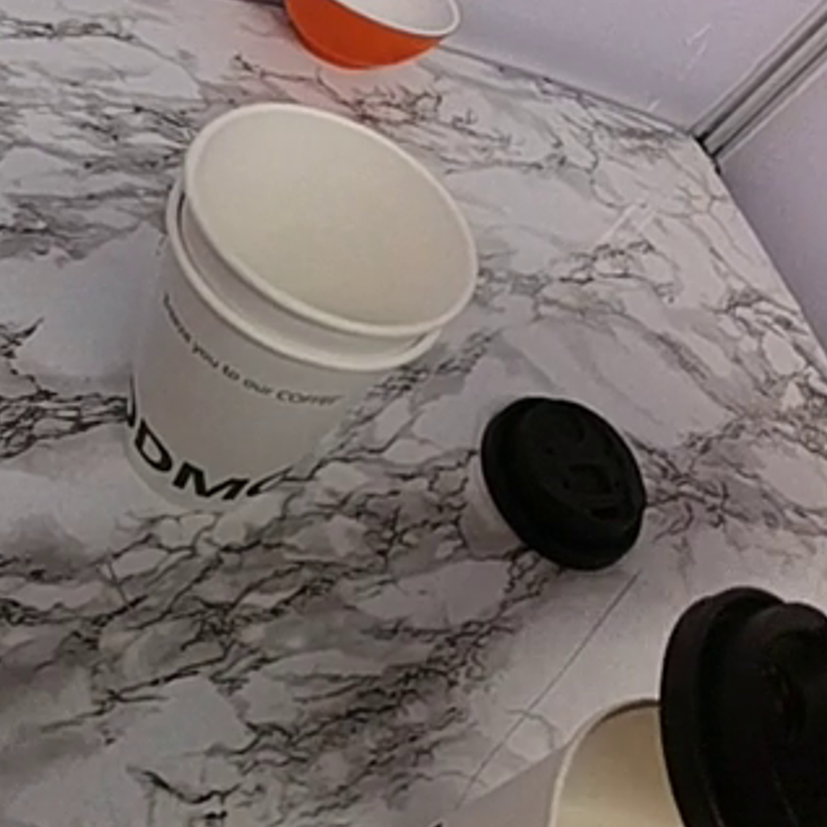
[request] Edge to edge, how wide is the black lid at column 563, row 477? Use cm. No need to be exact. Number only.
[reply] 9
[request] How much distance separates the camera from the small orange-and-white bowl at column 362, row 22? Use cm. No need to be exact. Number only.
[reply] 44
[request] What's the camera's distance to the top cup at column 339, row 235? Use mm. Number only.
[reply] 263
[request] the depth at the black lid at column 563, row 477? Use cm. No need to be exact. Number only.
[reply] 39
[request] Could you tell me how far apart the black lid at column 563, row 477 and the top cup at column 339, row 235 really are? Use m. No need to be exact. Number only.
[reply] 0.17
